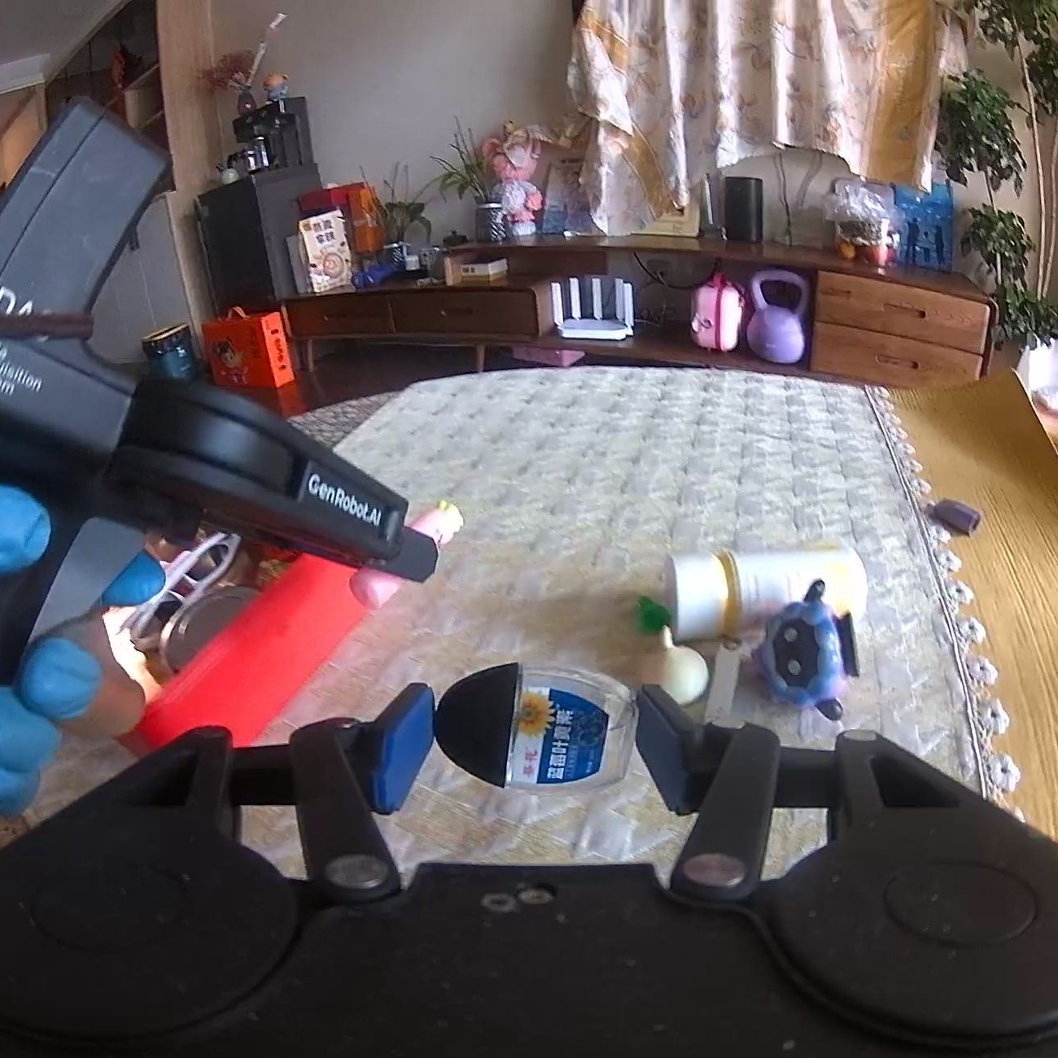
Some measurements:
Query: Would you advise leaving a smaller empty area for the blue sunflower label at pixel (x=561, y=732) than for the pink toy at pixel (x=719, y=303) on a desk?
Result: yes
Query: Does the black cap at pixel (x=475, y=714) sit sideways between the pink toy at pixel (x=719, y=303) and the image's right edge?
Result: no
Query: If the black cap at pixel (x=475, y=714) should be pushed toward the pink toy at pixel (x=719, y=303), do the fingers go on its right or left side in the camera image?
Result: left
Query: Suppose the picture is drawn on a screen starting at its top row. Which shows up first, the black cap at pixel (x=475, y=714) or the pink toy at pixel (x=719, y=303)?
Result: the pink toy
